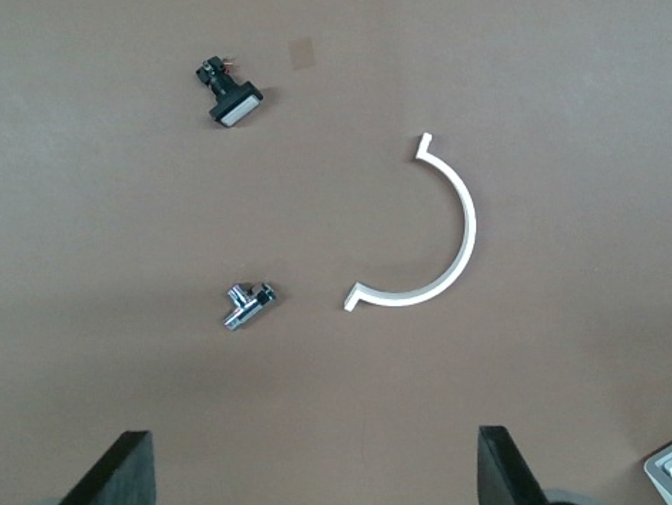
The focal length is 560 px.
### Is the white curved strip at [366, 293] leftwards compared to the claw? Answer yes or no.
No.

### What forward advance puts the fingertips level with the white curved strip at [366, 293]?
0.399 m.

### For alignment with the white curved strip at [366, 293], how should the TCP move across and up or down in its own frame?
Right: 0.023 m; down: 0.035 m.

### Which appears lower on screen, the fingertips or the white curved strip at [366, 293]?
The fingertips.

